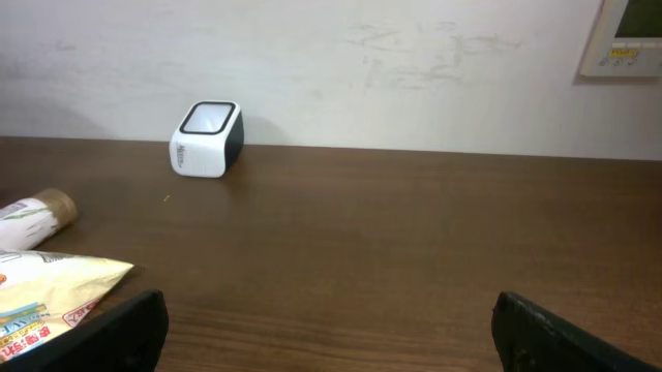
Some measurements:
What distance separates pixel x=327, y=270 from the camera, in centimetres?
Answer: Around 34.6 cm.
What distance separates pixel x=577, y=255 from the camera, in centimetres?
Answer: Around 36.6 cm.
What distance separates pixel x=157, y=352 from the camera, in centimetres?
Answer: Around 9.0 cm.
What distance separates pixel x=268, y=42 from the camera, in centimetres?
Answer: Around 55.9 cm.
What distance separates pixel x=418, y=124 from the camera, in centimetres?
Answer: Around 59.8 cm.
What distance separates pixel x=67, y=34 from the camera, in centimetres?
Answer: Around 58.8 cm.
